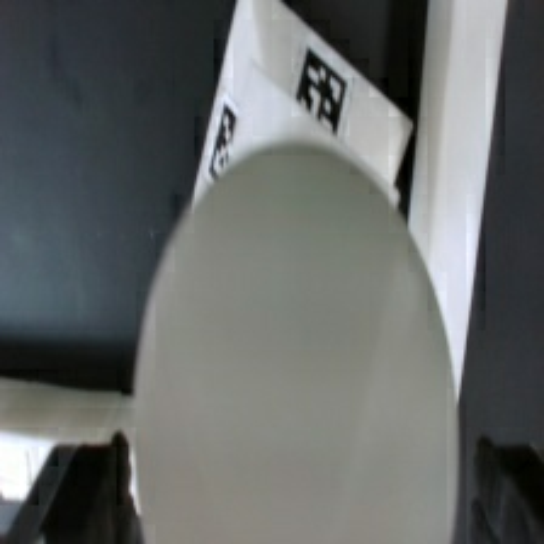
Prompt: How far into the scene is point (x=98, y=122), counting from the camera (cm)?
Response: 19.2 cm.

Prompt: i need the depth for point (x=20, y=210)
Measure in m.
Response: 0.201 m.

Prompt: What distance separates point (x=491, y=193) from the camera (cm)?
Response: 19.3 cm.

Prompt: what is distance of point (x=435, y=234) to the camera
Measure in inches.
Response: 6.6 in.

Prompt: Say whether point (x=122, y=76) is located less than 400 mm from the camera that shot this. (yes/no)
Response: Yes.

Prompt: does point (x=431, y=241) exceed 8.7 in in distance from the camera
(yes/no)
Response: No.

